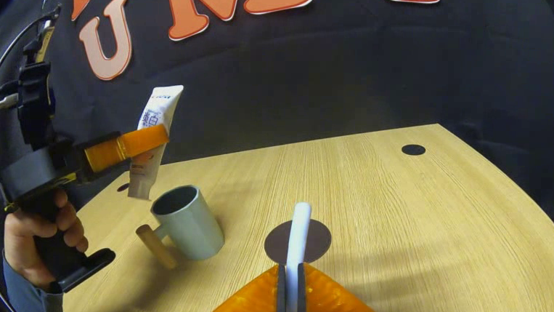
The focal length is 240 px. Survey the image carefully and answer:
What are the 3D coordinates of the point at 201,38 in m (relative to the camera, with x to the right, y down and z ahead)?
(-0.189, -0.331, 0.487)

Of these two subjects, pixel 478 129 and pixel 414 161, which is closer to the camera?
pixel 414 161

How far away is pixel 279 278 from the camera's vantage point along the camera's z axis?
0.380ft

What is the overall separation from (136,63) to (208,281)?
668 millimetres

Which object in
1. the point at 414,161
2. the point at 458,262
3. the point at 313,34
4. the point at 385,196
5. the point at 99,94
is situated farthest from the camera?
the point at 99,94

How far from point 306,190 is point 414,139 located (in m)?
0.297

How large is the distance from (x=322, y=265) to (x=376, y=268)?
2.48 inches

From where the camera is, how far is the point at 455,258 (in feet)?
0.592

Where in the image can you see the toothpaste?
(157, 110)

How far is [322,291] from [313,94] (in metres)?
0.501

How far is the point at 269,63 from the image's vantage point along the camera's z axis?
505 millimetres

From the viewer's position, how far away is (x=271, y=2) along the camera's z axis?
406 mm

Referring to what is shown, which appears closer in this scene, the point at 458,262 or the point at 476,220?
the point at 458,262

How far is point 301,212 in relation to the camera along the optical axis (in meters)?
0.157

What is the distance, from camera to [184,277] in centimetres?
26.0

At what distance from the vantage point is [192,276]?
0.855 feet

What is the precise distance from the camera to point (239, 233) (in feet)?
1.077

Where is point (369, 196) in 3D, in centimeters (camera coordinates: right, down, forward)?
(14.5, 7.0, 33.8)

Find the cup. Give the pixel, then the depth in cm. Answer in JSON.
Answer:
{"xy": [187, 231], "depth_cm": 26.3}

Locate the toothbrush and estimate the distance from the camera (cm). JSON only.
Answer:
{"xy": [298, 240], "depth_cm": 14.4}
